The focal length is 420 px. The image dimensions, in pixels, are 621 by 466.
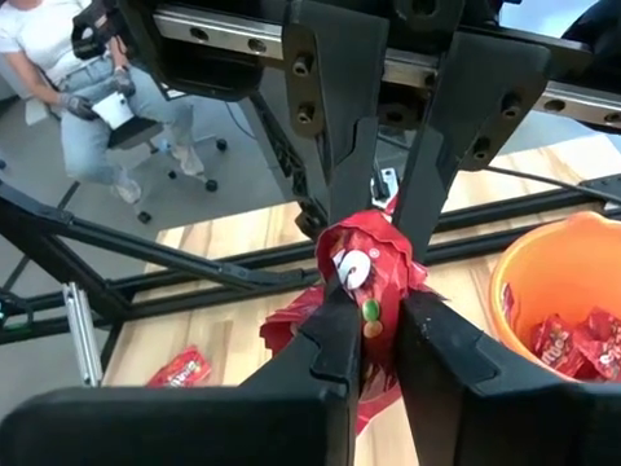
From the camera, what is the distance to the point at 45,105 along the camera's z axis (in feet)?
6.450

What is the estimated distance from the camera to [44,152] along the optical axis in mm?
3470

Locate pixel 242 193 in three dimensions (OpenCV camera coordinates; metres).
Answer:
(-0.347, -0.206, 2.245)

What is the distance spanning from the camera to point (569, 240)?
1.233ft

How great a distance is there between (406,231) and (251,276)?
1.612 feet

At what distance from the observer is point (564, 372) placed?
1.197 feet

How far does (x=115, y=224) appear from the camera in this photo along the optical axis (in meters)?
2.419

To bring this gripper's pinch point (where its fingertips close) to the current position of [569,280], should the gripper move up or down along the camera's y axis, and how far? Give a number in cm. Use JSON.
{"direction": "down", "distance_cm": 2.9}

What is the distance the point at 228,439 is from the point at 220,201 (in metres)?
2.275

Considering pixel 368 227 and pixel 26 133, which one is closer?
pixel 368 227

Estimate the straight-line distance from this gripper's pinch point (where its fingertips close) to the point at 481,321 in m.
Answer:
0.419

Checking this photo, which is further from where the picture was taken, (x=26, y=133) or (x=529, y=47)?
(x=26, y=133)

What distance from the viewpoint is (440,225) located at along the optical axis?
0.572m

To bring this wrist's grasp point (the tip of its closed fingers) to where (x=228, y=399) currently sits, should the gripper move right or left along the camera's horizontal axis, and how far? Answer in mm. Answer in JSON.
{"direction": "left", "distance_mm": 27}

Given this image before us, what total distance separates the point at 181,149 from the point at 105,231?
1879 millimetres

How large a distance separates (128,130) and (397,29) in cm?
226.0

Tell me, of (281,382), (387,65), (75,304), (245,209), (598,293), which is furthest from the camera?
(245,209)

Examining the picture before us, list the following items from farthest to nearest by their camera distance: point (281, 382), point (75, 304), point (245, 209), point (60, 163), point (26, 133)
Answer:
point (26, 133) > point (60, 163) > point (245, 209) > point (75, 304) > point (281, 382)

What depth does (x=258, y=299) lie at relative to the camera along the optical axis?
614mm

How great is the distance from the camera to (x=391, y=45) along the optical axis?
133 mm

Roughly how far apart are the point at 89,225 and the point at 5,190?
0.295 ft

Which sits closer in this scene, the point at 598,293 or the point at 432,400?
the point at 432,400

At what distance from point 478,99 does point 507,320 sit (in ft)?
1.004

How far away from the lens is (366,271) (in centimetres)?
9.9

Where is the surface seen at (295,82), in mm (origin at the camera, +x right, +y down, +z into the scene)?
(-4, -48, 136)

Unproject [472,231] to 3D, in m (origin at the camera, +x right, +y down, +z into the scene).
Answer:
(0.224, -0.003, 0.563)

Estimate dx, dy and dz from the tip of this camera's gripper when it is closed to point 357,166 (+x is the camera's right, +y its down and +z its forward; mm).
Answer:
(-7, -37, 10)
